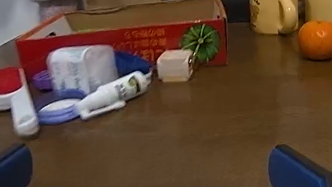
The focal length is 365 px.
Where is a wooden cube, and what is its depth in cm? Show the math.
Position in the image: (174, 65)
Edges: (156, 65), (193, 65)
Apparent size = 193 - 156 = 37 px
Actual size ~ 5.0 cm
Distance = focal length * actual size / apparent size = 365 * 5.0 / 37 = 49.3 cm
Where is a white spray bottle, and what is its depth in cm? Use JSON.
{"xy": [114, 95], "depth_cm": 42.6}
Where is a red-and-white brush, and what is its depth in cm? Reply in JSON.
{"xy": [12, 95], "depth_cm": 45.3}
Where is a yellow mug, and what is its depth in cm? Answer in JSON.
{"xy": [273, 10], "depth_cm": 63.8}
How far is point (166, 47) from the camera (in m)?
0.529
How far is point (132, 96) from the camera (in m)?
0.450
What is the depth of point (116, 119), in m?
0.406
